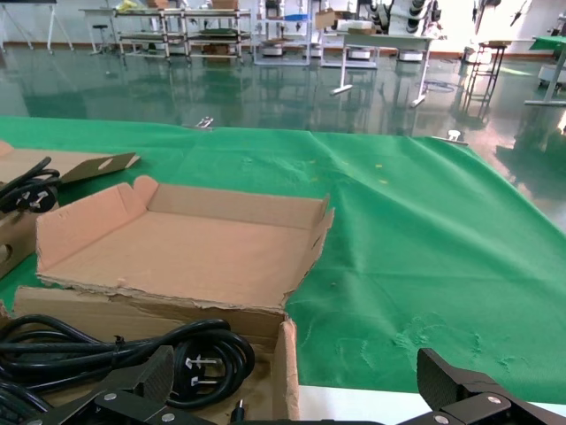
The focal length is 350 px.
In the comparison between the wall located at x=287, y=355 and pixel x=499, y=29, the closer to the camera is the wall located at x=287, y=355.
